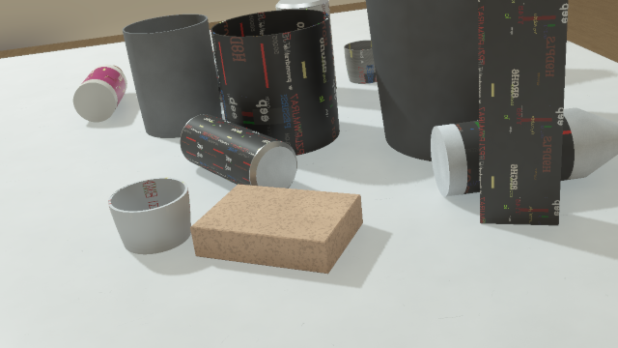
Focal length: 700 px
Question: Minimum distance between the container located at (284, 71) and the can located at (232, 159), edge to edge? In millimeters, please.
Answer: Approximately 9 millimetres

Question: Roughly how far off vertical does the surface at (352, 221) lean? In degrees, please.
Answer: Approximately 0 deg

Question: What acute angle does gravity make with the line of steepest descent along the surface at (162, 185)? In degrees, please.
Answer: Approximately 3 deg

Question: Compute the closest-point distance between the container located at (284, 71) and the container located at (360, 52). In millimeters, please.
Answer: Approximately 129 millimetres

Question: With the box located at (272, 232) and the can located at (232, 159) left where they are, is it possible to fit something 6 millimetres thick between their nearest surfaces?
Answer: Yes

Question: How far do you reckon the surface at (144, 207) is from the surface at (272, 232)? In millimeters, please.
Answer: Approximately 147 millimetres

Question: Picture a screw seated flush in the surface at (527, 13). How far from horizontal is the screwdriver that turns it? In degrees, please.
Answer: Approximately 0 deg

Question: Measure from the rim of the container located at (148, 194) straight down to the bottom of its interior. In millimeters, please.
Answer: Approximately 32 millimetres

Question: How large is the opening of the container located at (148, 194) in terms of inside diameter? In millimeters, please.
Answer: Approximately 61 millimetres

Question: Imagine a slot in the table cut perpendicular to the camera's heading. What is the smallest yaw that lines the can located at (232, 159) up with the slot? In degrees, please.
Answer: Approximately 51 deg

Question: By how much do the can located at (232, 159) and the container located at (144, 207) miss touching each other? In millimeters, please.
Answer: Approximately 56 millimetres

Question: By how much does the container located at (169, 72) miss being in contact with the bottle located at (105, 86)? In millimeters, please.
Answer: Approximately 53 millimetres

